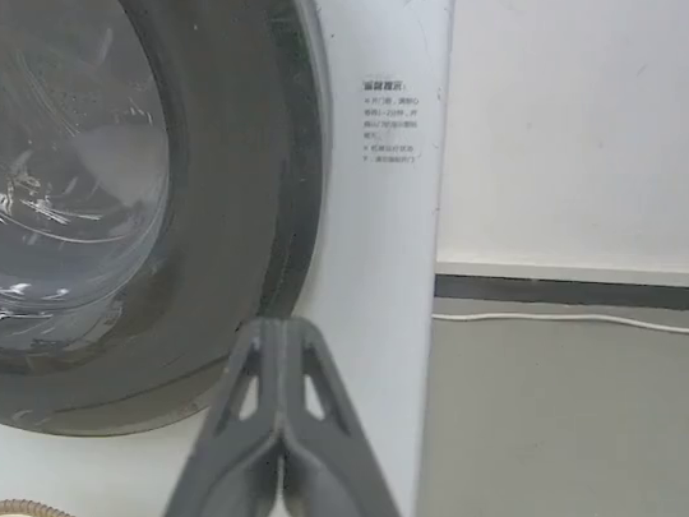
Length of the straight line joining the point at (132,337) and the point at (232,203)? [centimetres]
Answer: Around 13.0 centimeters.
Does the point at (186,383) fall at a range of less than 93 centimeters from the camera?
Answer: Yes.
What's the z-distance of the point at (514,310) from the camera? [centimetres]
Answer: Roughly 100.4 centimeters from the viewpoint.
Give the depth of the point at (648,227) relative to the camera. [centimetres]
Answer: Somewhere near 93.6 centimeters.
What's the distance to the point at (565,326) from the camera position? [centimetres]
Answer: Looks like 97.1 centimeters.
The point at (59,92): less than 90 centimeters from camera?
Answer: Yes.
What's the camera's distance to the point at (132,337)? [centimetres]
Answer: It's about 40.4 centimeters away.
